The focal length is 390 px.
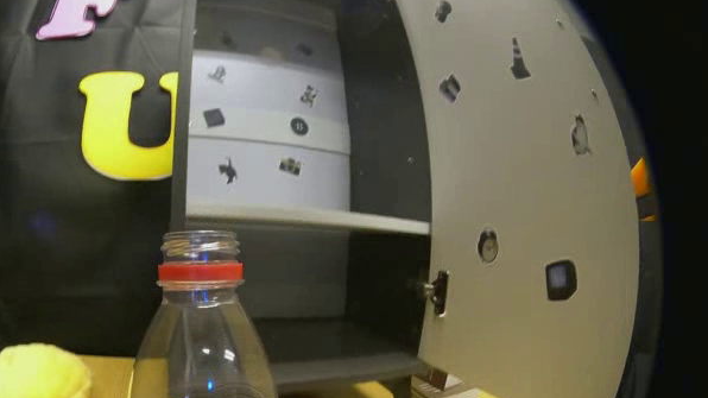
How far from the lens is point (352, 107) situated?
0.81 meters

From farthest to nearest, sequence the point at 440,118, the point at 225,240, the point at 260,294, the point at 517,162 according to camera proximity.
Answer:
the point at 260,294
the point at 440,118
the point at 517,162
the point at 225,240

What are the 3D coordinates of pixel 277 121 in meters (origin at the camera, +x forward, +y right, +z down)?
(0.742, -0.142, -0.177)

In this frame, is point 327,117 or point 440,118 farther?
point 327,117

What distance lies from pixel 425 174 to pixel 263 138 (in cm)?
33.4

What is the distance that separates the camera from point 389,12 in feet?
2.17

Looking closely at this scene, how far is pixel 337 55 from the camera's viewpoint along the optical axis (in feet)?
2.76

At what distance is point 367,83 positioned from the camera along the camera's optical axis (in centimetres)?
74.7

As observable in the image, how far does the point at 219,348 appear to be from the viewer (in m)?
0.10

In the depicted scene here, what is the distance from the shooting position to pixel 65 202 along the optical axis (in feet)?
2.22

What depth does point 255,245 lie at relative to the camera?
686 millimetres

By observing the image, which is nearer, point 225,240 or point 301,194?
point 225,240

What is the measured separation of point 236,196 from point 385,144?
0.972 ft

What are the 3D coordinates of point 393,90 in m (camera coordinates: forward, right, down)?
(0.660, 0.085, -0.218)

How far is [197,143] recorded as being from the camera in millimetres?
657

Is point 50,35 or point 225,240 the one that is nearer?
point 225,240

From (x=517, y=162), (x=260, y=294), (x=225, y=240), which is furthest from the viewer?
(x=260, y=294)

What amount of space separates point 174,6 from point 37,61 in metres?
0.44

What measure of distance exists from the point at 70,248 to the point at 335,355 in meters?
0.65

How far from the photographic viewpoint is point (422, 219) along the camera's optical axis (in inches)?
22.04

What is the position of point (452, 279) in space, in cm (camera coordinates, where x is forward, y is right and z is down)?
(47.5, 13.2, 10.8)

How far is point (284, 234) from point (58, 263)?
53.0 cm

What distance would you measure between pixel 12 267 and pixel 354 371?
0.81 meters
